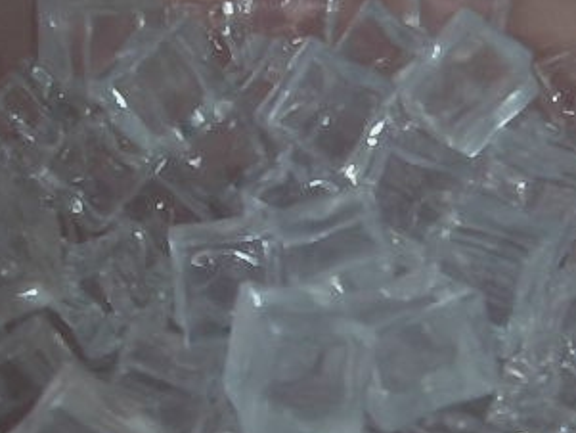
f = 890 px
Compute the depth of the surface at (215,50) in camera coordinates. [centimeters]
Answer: 23.1 centimeters.
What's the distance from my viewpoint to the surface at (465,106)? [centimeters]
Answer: Roughly 20.8 centimeters.
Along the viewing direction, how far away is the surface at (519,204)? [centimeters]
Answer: It's 19.6 centimeters away.
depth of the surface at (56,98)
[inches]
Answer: Around 8.2 inches.
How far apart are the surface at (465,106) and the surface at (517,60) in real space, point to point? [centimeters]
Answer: approx 1.7 centimeters
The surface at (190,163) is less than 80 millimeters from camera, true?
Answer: no
